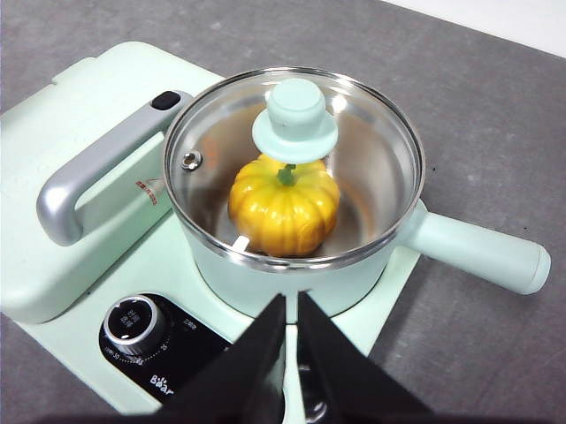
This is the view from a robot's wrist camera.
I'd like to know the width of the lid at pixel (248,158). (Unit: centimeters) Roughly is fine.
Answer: 15 centimeters
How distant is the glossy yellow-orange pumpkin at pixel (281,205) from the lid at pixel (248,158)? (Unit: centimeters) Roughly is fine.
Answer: 6 centimeters
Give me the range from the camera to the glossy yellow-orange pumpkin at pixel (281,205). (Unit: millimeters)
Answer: 268 millimeters
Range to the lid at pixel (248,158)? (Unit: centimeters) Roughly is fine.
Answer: 30 centimeters
